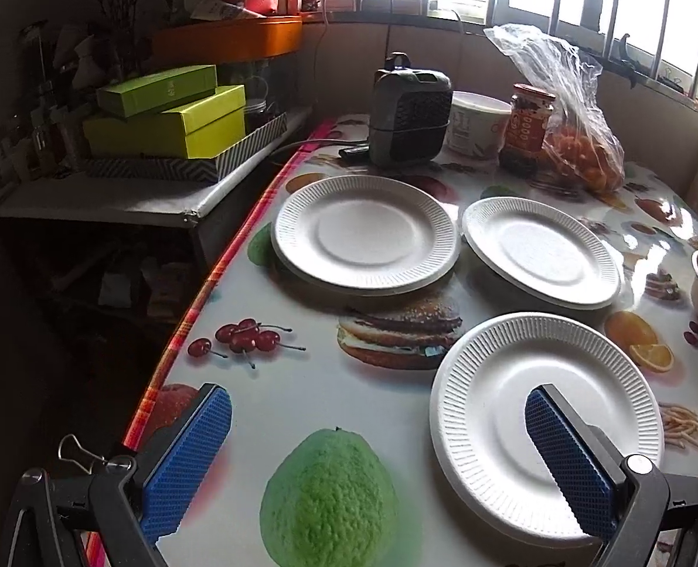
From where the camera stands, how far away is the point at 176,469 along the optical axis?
0.244 ft

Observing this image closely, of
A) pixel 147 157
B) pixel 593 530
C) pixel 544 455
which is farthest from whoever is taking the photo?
pixel 147 157

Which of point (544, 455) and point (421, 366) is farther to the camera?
point (421, 366)

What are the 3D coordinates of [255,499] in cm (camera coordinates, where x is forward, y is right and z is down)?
(17.0, -5.4, 11.9)

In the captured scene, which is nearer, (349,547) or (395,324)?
(349,547)

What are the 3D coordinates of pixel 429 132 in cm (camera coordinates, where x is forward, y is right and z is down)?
(44.1, 10.5, -20.2)

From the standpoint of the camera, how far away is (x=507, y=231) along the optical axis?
1.139 ft

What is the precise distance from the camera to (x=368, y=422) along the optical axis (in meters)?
0.208

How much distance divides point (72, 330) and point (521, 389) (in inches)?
44.94

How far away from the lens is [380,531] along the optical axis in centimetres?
15.7

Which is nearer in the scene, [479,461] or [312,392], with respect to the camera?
[479,461]

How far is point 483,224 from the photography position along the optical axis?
34.3cm

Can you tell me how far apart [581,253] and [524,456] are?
0.823ft

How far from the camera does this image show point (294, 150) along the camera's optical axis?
0.541m

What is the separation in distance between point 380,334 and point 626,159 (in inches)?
31.58

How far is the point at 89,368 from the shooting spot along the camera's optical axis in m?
0.856

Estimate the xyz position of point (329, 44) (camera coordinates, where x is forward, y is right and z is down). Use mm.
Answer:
(656, -52, -518)

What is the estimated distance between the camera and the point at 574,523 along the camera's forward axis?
0.448 feet

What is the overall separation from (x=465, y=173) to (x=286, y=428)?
0.417 metres

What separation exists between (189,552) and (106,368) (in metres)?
0.965

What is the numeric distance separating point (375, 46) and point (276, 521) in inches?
31.67

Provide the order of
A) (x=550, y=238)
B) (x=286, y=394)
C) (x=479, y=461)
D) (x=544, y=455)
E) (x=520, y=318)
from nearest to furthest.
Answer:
(x=544, y=455), (x=479, y=461), (x=286, y=394), (x=520, y=318), (x=550, y=238)

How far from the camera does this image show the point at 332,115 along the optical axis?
759 mm
